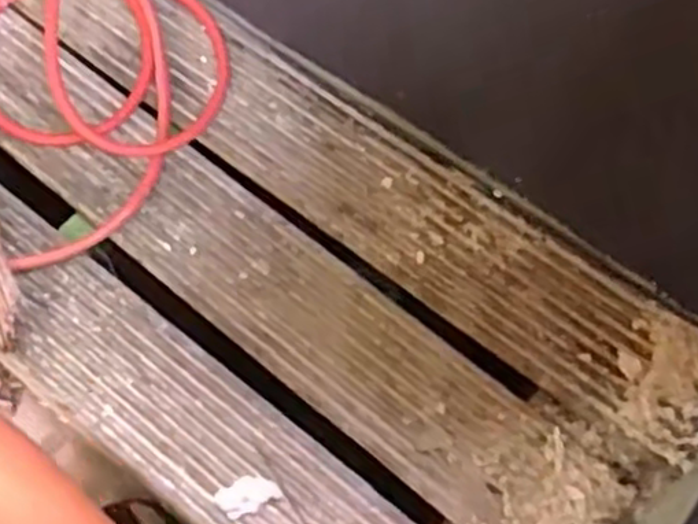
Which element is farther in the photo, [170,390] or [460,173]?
[460,173]

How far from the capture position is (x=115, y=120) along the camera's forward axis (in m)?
1.010

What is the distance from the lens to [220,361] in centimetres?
94.5

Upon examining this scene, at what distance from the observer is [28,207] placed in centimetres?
97.9

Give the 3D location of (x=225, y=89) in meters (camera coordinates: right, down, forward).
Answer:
(-0.144, -0.200, 1.028)

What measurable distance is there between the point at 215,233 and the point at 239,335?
11.7 centimetres

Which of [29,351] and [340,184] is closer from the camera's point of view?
[29,351]

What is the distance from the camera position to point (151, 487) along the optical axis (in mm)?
886

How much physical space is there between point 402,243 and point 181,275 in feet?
0.789

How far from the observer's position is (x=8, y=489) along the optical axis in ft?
1.221

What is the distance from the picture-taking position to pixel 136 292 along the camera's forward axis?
0.960m

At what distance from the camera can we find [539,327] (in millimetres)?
958

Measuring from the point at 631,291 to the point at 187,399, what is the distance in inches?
18.40

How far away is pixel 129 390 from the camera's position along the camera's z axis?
0.913 meters

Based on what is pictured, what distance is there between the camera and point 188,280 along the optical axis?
3.160 feet

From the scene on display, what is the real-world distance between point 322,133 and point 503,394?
0.341 metres

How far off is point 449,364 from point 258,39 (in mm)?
436

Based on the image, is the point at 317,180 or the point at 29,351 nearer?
the point at 29,351

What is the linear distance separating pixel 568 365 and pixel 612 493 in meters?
0.126

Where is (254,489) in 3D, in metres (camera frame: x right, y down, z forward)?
(-0.095, 0.223, 0.884)

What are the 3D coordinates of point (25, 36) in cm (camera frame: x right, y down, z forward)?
(-39.5, -27.7, 104.5)
